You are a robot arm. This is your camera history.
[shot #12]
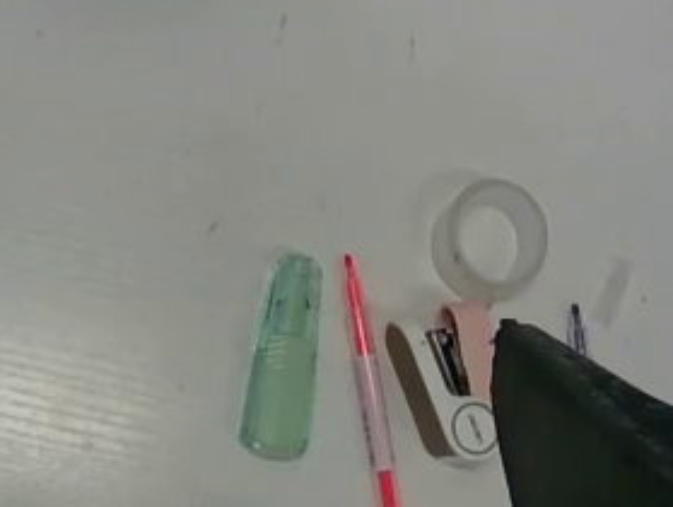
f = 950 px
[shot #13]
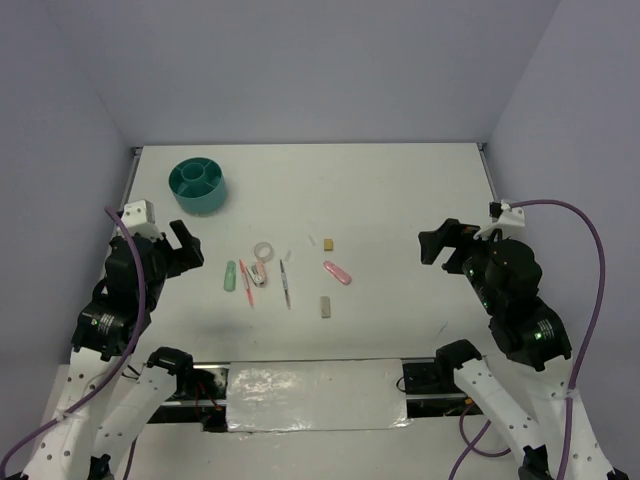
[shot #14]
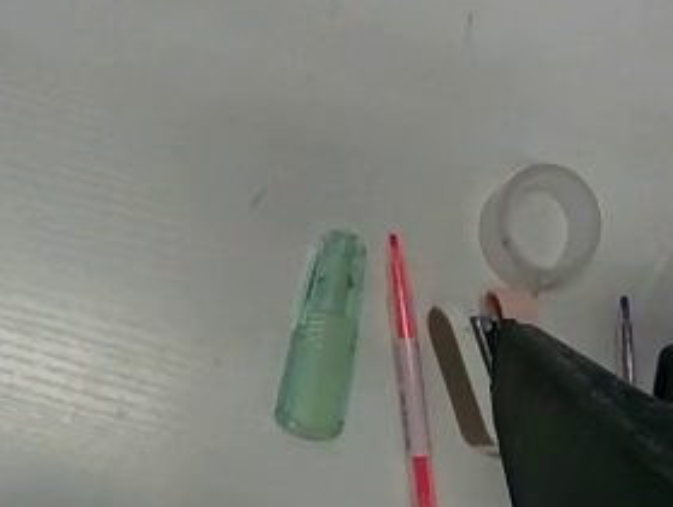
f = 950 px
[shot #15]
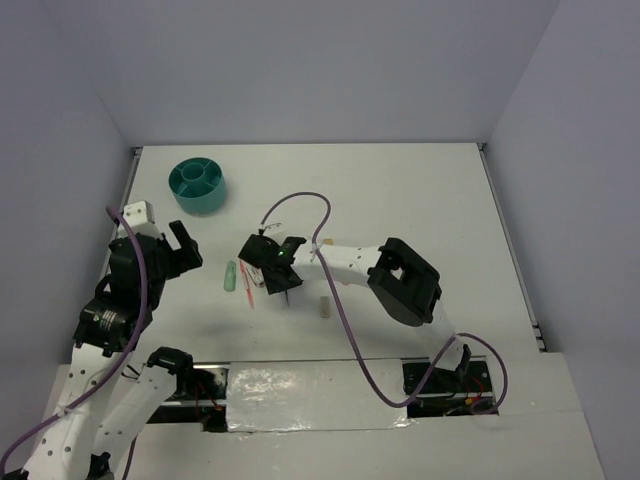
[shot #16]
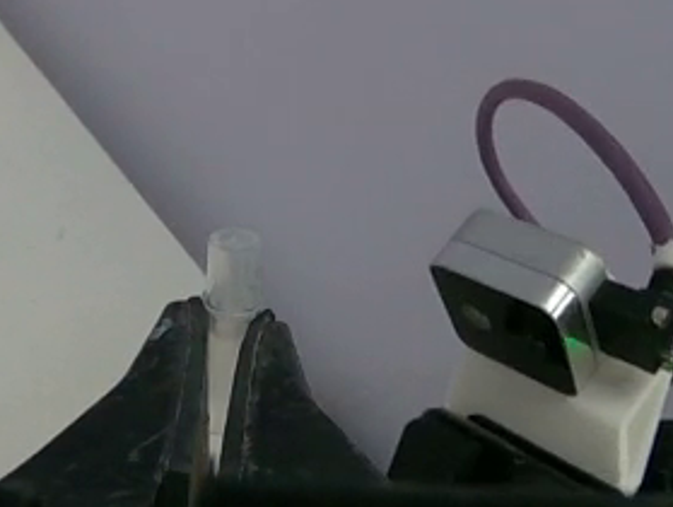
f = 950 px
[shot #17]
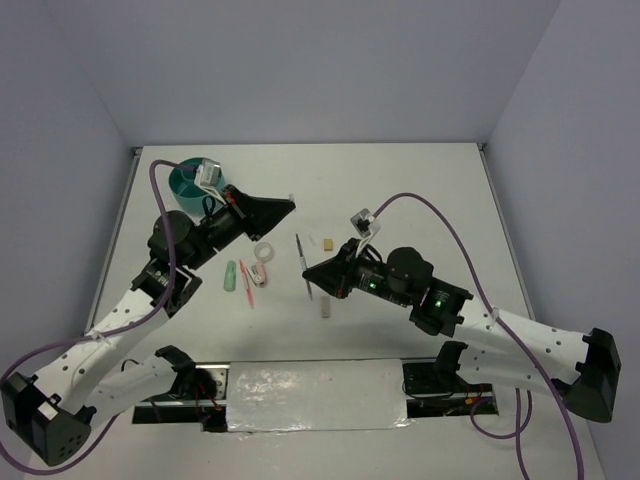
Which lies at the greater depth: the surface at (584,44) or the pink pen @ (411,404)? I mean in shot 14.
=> the surface at (584,44)
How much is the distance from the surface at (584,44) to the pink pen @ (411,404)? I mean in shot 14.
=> about 7.6 inches
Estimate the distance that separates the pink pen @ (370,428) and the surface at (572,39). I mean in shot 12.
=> about 8.8 inches
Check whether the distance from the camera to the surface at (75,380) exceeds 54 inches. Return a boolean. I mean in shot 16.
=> false
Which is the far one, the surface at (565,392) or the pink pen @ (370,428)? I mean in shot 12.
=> the pink pen @ (370,428)
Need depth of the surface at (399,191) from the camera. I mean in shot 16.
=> about 31.5 inches
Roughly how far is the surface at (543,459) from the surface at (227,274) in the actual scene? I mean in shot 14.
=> about 10.9 inches
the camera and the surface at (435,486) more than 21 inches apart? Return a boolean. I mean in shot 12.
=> false
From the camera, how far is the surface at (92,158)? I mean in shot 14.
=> about 15.2 inches
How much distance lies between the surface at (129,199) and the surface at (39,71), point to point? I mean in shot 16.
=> about 6.8 inches
